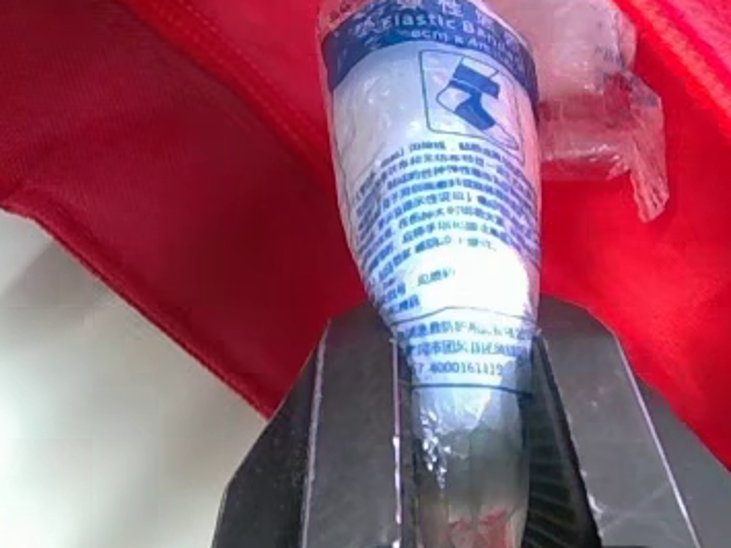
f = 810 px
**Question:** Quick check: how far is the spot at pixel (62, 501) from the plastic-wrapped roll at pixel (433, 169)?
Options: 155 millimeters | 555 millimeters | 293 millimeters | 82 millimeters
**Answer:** 82 millimeters

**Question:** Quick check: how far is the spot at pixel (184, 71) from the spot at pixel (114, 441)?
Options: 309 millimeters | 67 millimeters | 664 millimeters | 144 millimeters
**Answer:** 67 millimeters

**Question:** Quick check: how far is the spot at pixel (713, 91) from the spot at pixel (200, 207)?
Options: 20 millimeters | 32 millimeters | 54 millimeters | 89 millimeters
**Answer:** 89 millimeters

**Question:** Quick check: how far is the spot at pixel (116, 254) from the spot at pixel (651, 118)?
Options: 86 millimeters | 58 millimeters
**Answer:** 86 millimeters

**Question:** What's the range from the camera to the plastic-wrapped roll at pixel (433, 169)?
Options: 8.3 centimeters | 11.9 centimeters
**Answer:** 8.3 centimeters

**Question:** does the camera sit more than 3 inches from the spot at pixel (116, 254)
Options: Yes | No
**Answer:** Yes

